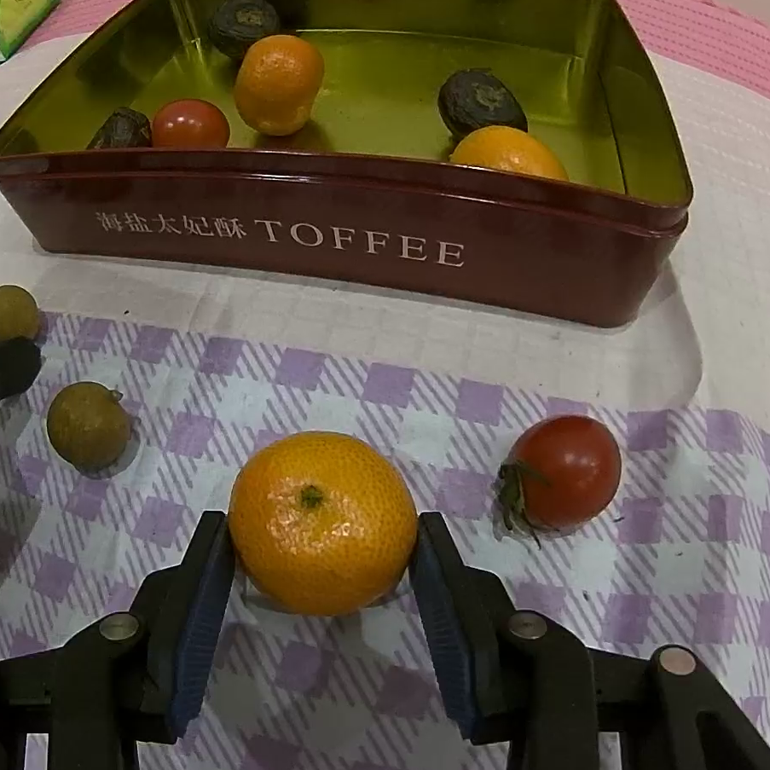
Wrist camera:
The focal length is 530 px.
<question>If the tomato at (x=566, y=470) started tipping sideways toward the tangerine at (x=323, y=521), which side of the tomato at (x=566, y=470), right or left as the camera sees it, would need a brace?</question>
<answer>Left</answer>
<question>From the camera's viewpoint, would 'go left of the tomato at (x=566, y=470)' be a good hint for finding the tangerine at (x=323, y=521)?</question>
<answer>Yes</answer>
